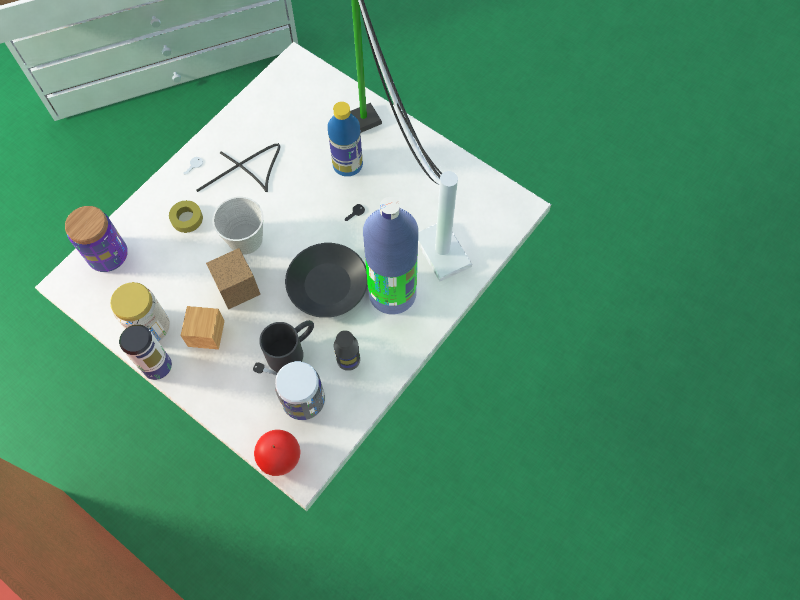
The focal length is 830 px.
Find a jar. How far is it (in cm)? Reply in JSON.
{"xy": [299, 390], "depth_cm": 133.2}
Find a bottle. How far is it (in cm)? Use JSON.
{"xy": [391, 257], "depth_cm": 128.9}
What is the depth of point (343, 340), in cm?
136.9
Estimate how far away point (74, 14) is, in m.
2.067
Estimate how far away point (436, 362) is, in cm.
223.7
